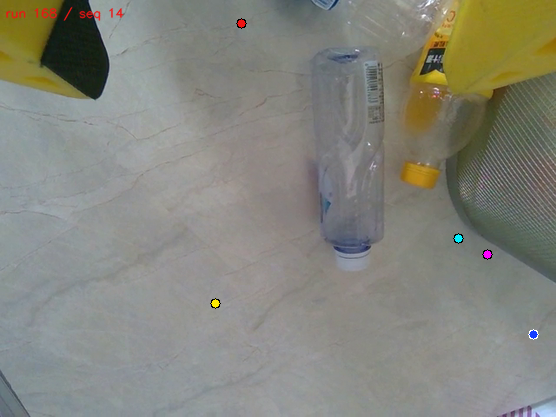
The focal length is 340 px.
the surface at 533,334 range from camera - 41.5 centimetres.
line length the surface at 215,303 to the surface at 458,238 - 26.0 centimetres.
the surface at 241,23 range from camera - 27.0 centimetres.
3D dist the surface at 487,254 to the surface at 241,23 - 34.1 centimetres.
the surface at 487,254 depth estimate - 37.1 centimetres.
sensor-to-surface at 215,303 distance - 33.6 centimetres.
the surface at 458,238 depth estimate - 35.9 centimetres.
